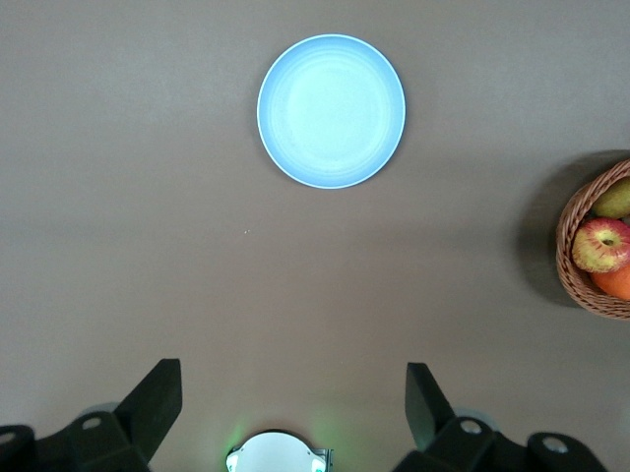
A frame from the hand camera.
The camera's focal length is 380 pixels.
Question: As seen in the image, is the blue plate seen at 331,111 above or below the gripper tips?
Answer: above

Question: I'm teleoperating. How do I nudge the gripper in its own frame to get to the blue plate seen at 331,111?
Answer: 28 millimeters to the right, 208 millimeters up, 385 millimeters forward

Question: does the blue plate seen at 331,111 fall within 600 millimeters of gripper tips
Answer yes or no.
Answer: yes

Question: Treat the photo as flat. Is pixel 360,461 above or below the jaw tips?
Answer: below

